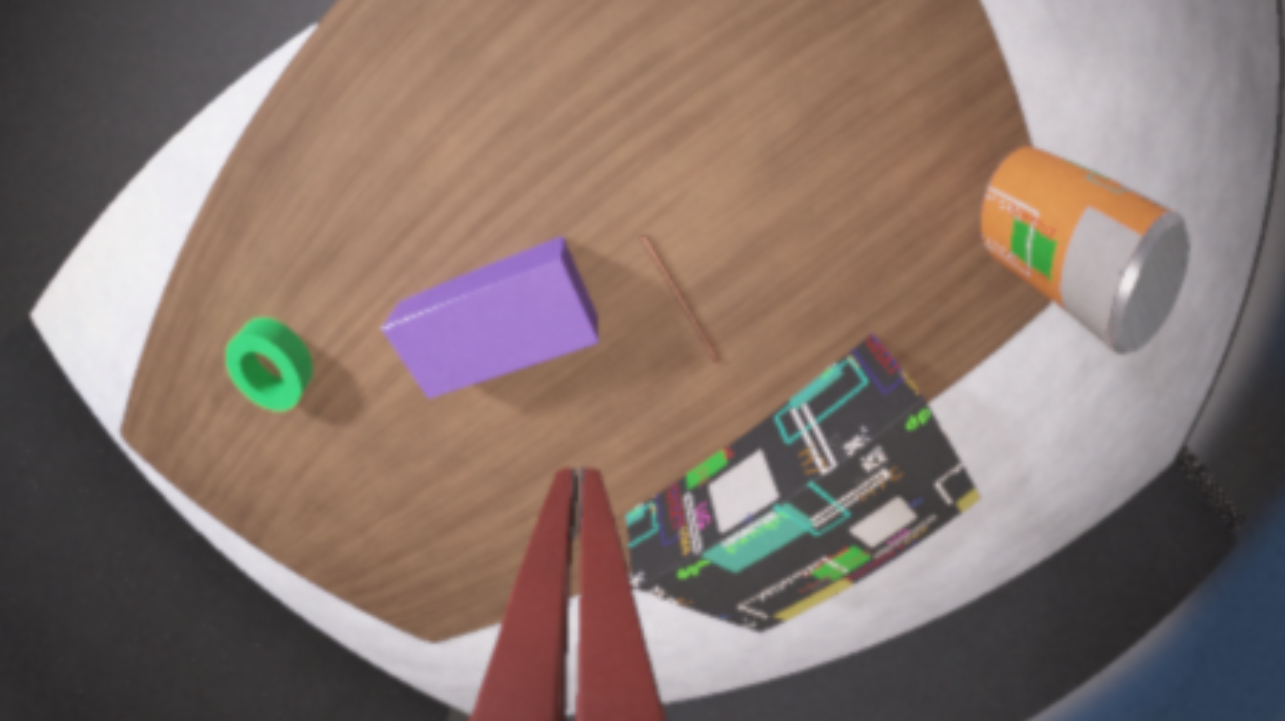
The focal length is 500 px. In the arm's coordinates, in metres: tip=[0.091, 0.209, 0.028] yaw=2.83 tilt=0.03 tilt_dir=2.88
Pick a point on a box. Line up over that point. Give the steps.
Box: pixel (802, 499)
Going straight down, the gripper lands at: (580, 322)
Gap right in the picture ≈ 0.112 m
Gap up in the picture ≈ -0.093 m
Picture right, in the arm's axes = (cos(yaw), sin(yaw)) = (cos(2.83), sin(2.83)) = (-0.952, 0.307)
Picture up, in the arm's axes = (-sin(yaw), cos(yaw)) = (-0.307, -0.952)
Move = gap right × picture right + gap up × picture up = 0.112 × (-0.952, 0.307) + (-0.093) × (-0.307, -0.952) = (-0.078, 0.123) m
Target = tip + move = (0.091, 0.209) + (-0.078, 0.123) = (0.013, 0.332) m
Length of the move = √((-0.078)² + 0.123²) = 0.146 m
Lined up before moving (within 0.02 m)? 0.146 ≥ 0.02, so no
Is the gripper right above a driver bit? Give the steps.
Driver bit: pixel (679, 296)
Going straight down, the gripper lands at: (580, 322)
Gap right in the picture ≈ 0.048 m
Gap up in the picture ≈ -0.001 m
Picture right, in the arm's axes = (cos(yaw), sin(yaw)) = (cos(2.83), sin(2.83)) = (-0.952, 0.307)
Picture up, in the arm's axes = (-sin(yaw), cos(yaw)) = (-0.307, -0.952)
Move = gap right × picture right + gap up × picture up = 0.048 × (-0.952, 0.307) + (-0.001) × (-0.307, -0.952) = (-0.045, 0.016) m
Target = tip + move = (0.091, 0.209) + (-0.045, 0.016) = (0.046, 0.225) m
Length of the move = √((-0.045)² + 0.016²) = 0.048 m
Lined up (within 0.02 m)? 0.048 ≥ 0.02, so no
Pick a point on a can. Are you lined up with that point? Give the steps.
Can: pixel (1086, 244)
Going straight down, the gripper lands at: (580, 322)
Gap right in the picture ≈ 0.222 m
Gap up in the picture ≈ 0.062 m
Picture right, in the arm's axes = (cos(yaw), sin(yaw)) = (cos(2.83), sin(2.83)) = (-0.952, 0.307)
Picture up, in the arm's axes = (-sin(yaw), cos(yaw)) = (-0.307, -0.952)
Move = gap right × picture right + gap up × picture up = 0.222 × (-0.952, 0.307) + 0.062 × (-0.307, -0.952) = (-0.230, 0.009) m
Target = tip + move = (0.091, 0.209) + (-0.230, 0.009) = (-0.139, 0.218) m
Length of the move = √((-0.230)² + 0.009²) = 0.230 m
Lined up (within 0.02 m)? 0.230 ≥ 0.02, so no
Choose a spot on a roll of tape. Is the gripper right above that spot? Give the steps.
Roll of tape: pixel (259, 373)
Going straight down, the gripper lands at: (580, 322)
Gap right in the picture ≈ -0.199 m
Gap up in the picture ≈ -0.040 m
Picture right, in the arm's axes = (cos(yaw), sin(yaw)) = (cos(2.83), sin(2.83)) = (-0.952, 0.307)
Picture up, in the arm's axes = (-sin(yaw), cos(yaw)) = (-0.307, -0.952)
Move = gap right × picture right + gap up × picture up = -0.199 × (-0.952, 0.307) + (-0.040) × (-0.307, -0.952) = (0.202, -0.023) m
Target = tip + move = (0.091, 0.209) + (0.202, -0.023) = (0.293, 0.186) m
Length of the move = √(0.202² + (-0.023)²) = 0.203 m
Lined up (within 0.02 m)? 0.203 ≥ 0.02, so no
